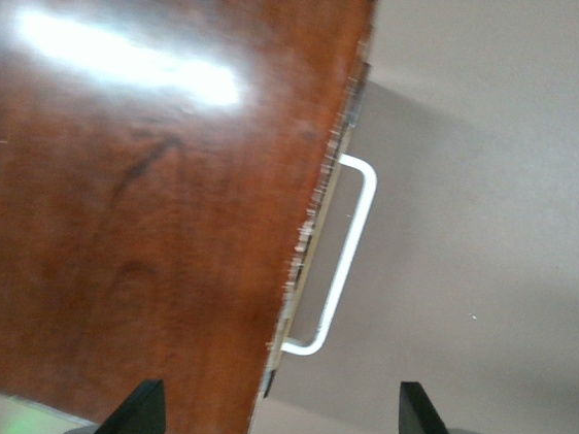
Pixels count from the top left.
Right now, the handle at (291, 345) is 17.1 centimetres from the gripper tips.
